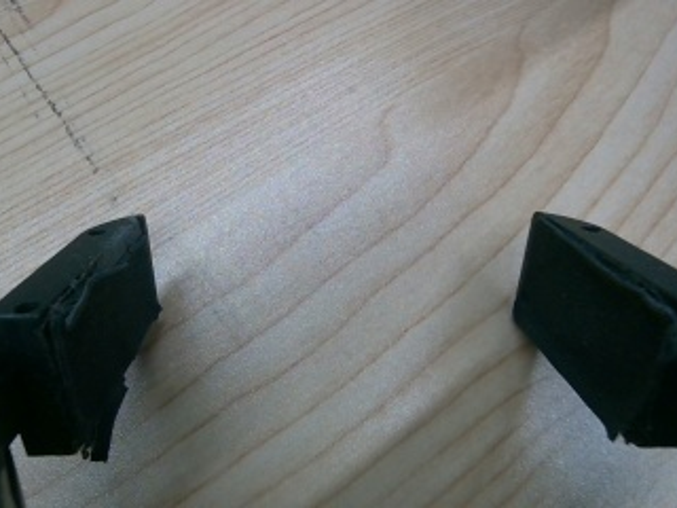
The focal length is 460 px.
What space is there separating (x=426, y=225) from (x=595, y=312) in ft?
0.152

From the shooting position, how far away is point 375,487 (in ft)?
0.301

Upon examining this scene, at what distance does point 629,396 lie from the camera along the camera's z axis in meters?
0.073

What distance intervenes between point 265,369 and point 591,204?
9.2 centimetres

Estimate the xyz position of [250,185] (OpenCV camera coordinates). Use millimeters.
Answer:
(-23, -18, 118)

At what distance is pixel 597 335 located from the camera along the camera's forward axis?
7.9 centimetres

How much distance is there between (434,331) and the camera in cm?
10.5

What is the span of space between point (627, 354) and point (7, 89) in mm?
162

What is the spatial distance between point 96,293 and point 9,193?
6.8 centimetres

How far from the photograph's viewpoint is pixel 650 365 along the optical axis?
69mm

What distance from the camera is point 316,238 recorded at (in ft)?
0.371

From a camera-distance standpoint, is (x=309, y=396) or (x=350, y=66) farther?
(x=350, y=66)

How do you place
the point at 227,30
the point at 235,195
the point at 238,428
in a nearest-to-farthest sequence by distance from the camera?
the point at 238,428 → the point at 235,195 → the point at 227,30

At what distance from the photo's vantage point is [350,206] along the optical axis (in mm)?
117

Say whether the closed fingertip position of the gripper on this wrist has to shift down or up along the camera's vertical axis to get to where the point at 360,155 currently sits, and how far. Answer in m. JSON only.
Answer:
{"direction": "up", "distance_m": 0.033}

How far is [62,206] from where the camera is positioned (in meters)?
0.112

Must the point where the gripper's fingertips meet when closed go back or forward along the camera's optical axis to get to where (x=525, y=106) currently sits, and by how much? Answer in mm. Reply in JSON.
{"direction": "forward", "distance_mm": 20}

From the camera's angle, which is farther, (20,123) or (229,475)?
(20,123)

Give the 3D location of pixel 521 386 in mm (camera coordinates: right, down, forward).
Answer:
(39, 29, 102)

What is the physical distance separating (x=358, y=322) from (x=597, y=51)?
4.44 inches

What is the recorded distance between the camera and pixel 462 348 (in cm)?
10.4

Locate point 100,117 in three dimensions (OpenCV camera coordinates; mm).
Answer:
(-67, -38, 123)

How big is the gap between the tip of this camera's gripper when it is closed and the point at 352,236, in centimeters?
1.1

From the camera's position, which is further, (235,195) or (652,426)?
(235,195)

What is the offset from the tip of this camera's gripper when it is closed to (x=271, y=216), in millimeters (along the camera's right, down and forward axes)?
(-19, -16, 2)

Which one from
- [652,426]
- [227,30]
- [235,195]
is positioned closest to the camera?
[652,426]
